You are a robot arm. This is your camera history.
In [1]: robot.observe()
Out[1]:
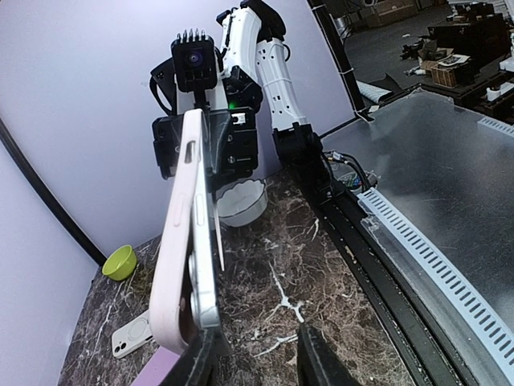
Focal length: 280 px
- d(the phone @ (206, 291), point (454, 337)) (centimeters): 31.0
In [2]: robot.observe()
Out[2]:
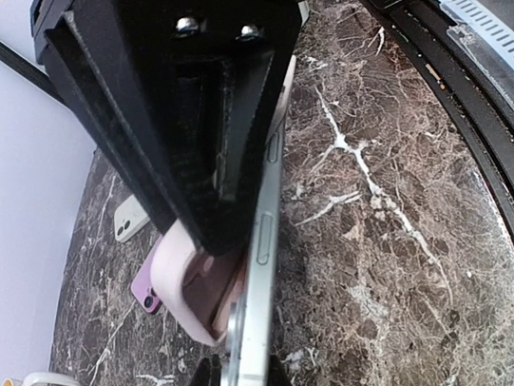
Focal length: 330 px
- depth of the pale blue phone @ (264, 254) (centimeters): 9.2
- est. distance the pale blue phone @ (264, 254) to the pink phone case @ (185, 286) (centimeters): 2.5
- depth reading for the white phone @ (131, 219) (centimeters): 48.3
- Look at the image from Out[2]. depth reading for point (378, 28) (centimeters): 37.7
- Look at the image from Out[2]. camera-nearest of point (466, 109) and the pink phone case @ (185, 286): pink phone case @ (185, 286)
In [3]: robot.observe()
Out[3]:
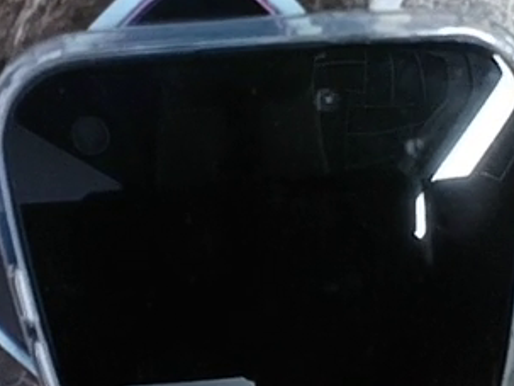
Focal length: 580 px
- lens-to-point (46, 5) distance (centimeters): 8.9
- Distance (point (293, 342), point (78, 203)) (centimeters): 3.6
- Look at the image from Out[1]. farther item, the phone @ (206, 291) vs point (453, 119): point (453, 119)
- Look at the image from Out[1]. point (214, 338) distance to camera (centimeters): 8.3
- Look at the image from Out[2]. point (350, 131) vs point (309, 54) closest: point (350, 131)
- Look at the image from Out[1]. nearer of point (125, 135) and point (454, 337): point (454, 337)
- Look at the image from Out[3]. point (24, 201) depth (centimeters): 7.3
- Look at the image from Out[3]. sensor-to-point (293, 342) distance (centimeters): 8.3
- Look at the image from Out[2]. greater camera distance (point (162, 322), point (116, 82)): point (162, 322)
